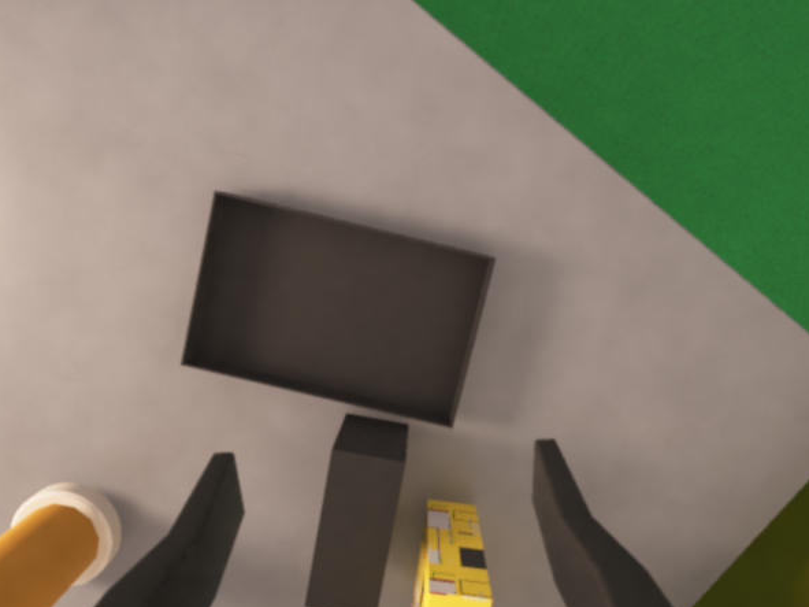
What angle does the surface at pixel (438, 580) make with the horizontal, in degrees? 90 degrees.
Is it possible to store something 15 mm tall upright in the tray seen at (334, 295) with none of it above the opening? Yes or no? Yes.
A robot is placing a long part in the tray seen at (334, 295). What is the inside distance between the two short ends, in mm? 230 mm.
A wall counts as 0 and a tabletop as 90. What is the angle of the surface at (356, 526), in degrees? 90 degrees.
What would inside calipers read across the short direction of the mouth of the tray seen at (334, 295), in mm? 144 mm.
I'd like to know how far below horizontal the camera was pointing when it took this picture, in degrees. 82 degrees.
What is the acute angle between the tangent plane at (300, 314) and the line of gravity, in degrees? 90 degrees.
